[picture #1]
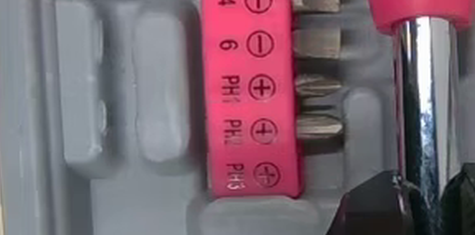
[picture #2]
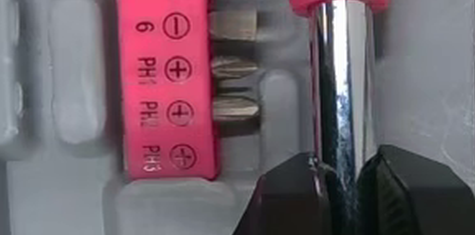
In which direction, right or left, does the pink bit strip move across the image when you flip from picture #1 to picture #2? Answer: left
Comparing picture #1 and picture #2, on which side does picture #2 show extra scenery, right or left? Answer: right
